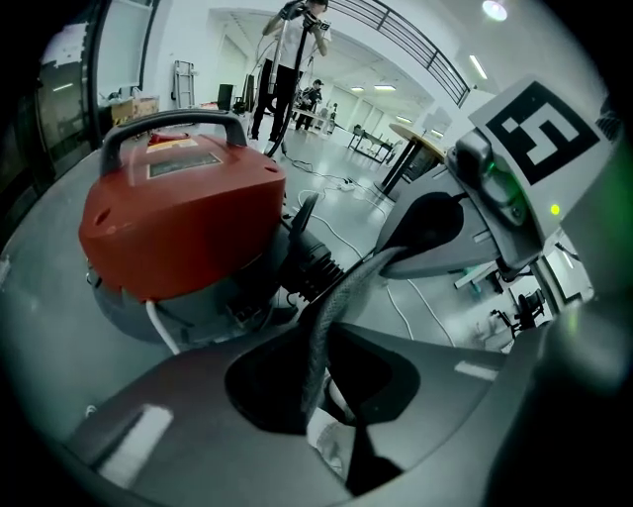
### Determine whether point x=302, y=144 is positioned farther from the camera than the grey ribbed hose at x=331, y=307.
Yep

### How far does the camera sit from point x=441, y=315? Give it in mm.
Around 740 mm

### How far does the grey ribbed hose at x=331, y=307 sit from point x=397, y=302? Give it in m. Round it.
Around 0.74 m

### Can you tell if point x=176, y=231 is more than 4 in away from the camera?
Nope

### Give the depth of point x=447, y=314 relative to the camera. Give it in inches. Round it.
Around 30 in

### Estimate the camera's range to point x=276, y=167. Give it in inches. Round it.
Around 5 in

